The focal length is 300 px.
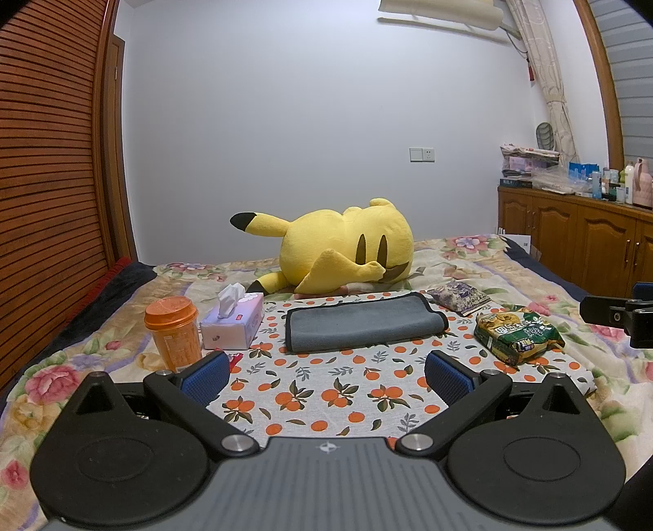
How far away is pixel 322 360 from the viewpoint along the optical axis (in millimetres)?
498

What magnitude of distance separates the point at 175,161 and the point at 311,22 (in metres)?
1.303

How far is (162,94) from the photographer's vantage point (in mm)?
1517

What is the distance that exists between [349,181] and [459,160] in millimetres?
784

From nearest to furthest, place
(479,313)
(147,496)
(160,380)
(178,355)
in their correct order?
1. (147,496)
2. (160,380)
3. (178,355)
4. (479,313)

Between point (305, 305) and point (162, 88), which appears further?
point (162, 88)

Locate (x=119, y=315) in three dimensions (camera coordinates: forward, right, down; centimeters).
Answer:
(64.9, -54.6, 8.7)

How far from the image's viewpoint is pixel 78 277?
0.672 meters

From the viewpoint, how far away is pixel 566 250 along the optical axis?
4.165 feet

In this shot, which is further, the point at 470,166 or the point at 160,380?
the point at 470,166

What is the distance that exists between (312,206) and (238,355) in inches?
58.65

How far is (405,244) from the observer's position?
835 mm

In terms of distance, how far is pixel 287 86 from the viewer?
1.605m

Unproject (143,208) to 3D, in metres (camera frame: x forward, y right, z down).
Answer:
(1.761, -1.277, -0.508)

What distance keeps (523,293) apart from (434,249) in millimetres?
472

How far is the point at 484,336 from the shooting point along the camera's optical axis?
482 mm

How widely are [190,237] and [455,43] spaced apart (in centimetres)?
233.7

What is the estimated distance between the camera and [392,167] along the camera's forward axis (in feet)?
5.984

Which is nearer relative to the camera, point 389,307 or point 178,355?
point 178,355

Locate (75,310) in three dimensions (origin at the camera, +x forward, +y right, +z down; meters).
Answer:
(0.632, -0.719, 0.080)

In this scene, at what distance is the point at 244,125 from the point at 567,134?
6.801 feet

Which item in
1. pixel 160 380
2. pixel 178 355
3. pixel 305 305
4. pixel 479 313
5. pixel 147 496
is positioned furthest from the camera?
pixel 305 305

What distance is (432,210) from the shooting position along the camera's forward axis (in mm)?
1928
